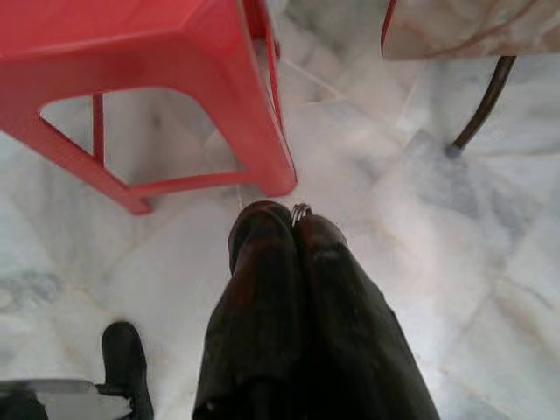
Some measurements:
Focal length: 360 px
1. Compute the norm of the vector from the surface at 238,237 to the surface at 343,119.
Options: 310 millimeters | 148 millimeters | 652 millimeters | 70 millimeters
652 millimeters
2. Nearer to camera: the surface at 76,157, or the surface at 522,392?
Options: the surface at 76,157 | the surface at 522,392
the surface at 76,157
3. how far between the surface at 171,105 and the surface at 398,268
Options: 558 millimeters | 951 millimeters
558 millimeters
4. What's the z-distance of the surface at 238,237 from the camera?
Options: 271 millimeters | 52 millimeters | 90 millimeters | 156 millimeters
90 millimeters
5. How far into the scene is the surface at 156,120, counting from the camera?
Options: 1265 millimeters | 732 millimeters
732 millimeters
